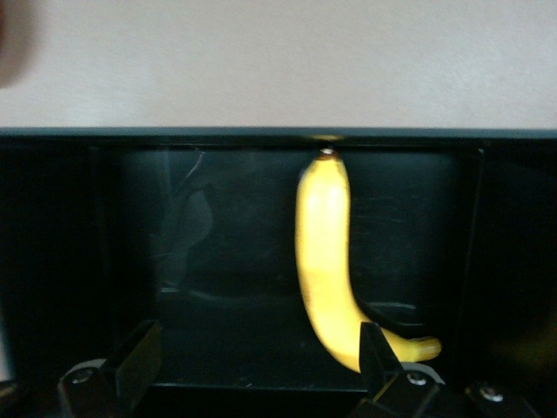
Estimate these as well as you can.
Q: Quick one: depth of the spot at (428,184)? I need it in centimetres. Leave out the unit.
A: 25.8
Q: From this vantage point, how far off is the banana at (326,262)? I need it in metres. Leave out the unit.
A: 0.232
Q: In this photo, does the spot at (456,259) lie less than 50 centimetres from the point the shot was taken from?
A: Yes
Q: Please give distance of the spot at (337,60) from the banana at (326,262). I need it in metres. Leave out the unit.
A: 0.144
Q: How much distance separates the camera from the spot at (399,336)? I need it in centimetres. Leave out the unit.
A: 28.7
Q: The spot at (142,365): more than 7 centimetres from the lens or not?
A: Yes
